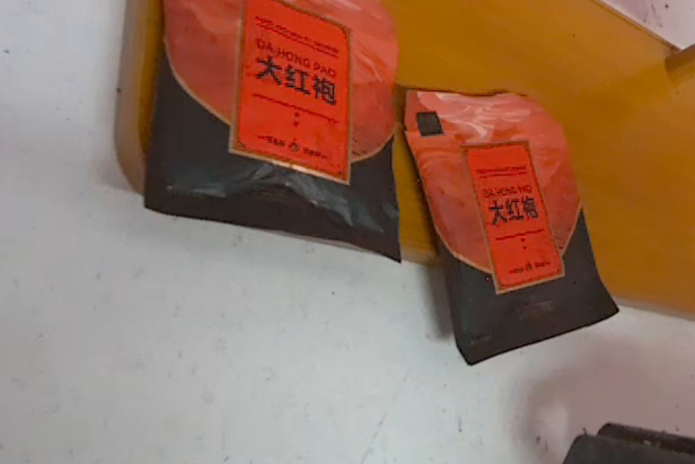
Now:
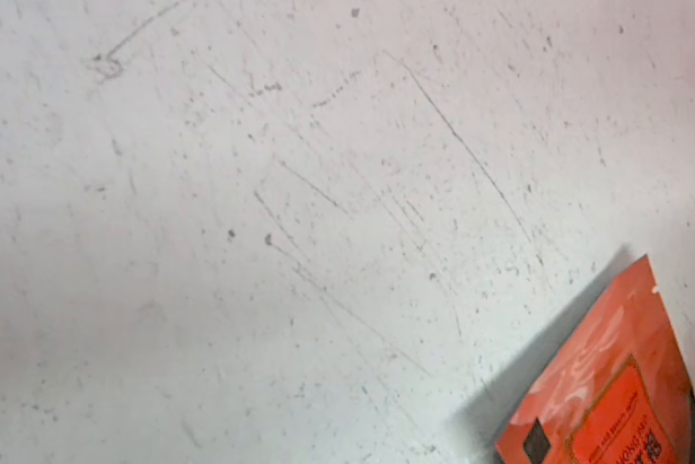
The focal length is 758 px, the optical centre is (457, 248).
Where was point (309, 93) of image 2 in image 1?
out of view
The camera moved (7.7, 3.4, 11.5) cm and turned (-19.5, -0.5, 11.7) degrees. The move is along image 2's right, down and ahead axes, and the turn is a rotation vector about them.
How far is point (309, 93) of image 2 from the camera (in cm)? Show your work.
In image 1: out of view, so can't triangulate
Depth by eye ~ 16.5 cm
